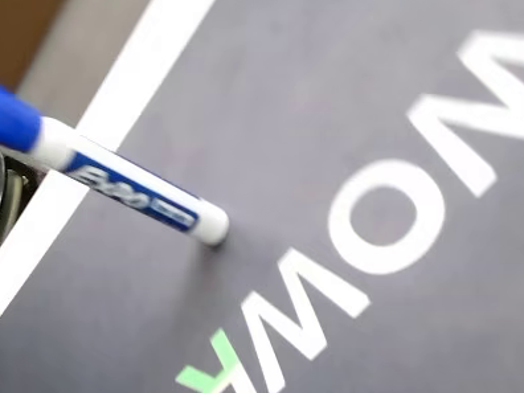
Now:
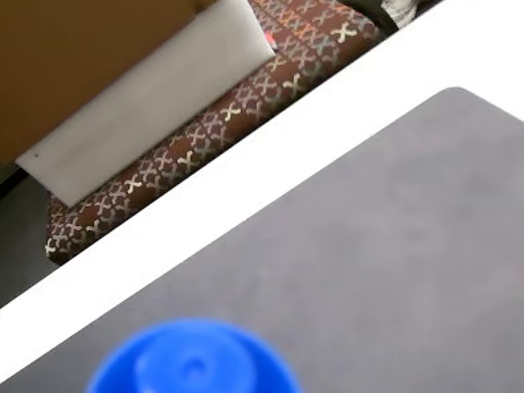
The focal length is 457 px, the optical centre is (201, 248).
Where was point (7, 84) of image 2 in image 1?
out of view
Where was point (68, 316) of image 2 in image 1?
[38, 244]
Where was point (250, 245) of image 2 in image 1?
[160, 113]
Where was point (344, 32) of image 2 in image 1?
out of view
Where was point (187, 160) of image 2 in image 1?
hidden
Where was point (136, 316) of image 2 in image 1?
[86, 217]
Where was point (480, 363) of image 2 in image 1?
[341, 114]
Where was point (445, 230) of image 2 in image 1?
[305, 17]
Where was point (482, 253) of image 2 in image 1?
[335, 20]
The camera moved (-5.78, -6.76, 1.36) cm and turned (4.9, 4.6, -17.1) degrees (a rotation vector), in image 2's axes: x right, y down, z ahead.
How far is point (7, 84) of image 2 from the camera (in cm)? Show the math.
In image 1: out of view, so can't triangulate
Depth ~ 59.8 cm
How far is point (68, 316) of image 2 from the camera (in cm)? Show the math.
In image 1: (38, 244)
Lens distortion: small
Corrected for the turn = (38, 244) rotated by (-4.9, -4.6, 17.1) degrees = (-1, 228)
Parallax in y = 228 - 316 = -88 px
Pixels from centre = 228 - 248 = -20 px
Depth = (focal length * move down - pixels from centre * move ahead) / parallax = (457 * (-6.76) - (-20) * 1.36) / (-88) = (-3089.32 - (-27.2)) / (-88) = -3062.12 / (-88) = 34.8 cm
